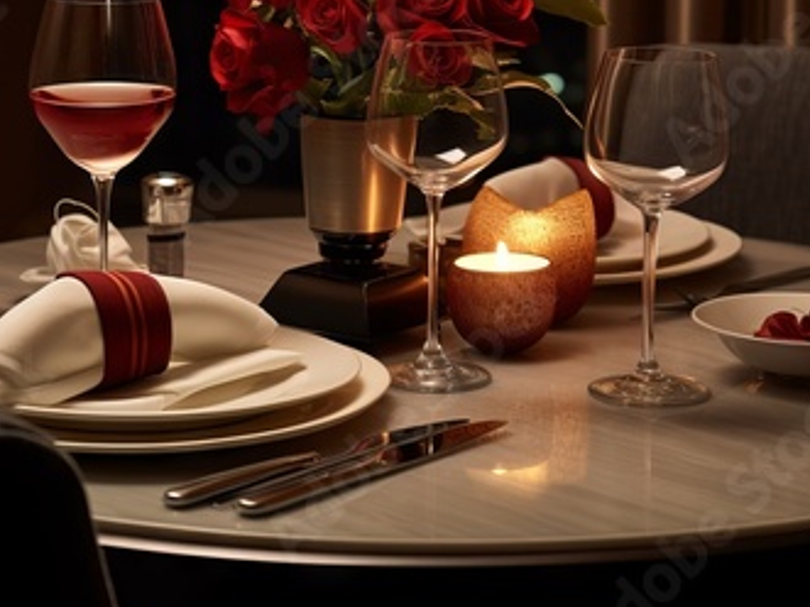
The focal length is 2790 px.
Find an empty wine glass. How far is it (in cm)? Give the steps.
Pixel: (654, 175)
Edges: (647, 405), (659, 47)
Size in the image = sqrt((659 - 647)^2 + (405 - 47)^2) = 358 px
Actual size: about 20.6 cm
Distance = focal length * actual size / size in the image = 2790 * 20.6 / 358 = 160.5 cm
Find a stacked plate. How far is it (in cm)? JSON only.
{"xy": [184, 422], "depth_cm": 149.6}
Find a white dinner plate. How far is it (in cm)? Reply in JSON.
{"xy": [199, 434], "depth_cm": 150.4}
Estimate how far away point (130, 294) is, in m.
1.556
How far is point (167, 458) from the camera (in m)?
1.500
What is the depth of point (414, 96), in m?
1.632
